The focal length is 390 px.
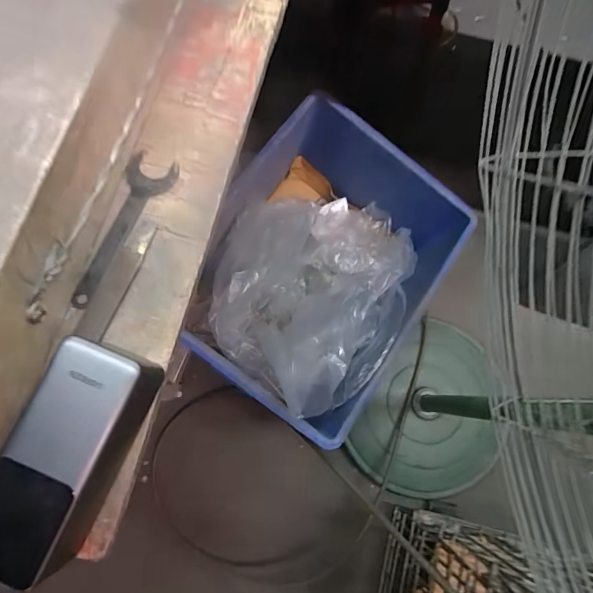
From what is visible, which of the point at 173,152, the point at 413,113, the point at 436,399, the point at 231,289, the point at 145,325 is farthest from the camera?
the point at 413,113

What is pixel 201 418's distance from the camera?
97.4 centimetres

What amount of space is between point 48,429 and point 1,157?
0.161m

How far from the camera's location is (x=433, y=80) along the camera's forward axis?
47.73 inches

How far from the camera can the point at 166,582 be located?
930mm

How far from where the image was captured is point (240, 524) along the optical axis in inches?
38.89

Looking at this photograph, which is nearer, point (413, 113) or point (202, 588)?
point (202, 588)

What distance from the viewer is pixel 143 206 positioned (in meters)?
0.305

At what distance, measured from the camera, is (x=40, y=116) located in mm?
240

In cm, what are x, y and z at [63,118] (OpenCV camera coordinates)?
(-14.3, -10.9, 24.0)

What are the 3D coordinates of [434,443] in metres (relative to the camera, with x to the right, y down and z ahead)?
(0.322, 0.343, 0.917)

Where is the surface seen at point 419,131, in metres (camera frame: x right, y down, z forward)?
(0.388, -0.522, 1.239)

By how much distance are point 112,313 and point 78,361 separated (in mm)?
63

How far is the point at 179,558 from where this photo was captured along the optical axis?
96.4 cm

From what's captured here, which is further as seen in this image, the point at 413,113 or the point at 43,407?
the point at 413,113

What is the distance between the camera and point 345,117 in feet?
2.483

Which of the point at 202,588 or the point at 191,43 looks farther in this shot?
the point at 202,588

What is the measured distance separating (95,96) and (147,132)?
0.067 m

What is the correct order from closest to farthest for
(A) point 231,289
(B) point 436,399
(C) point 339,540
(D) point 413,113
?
(A) point 231,289 < (B) point 436,399 < (C) point 339,540 < (D) point 413,113

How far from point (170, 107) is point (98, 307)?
17.8 cm

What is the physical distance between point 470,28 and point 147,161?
149.7cm

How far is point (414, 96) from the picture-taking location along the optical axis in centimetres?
124.5

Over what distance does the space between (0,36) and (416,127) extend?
120.0 cm
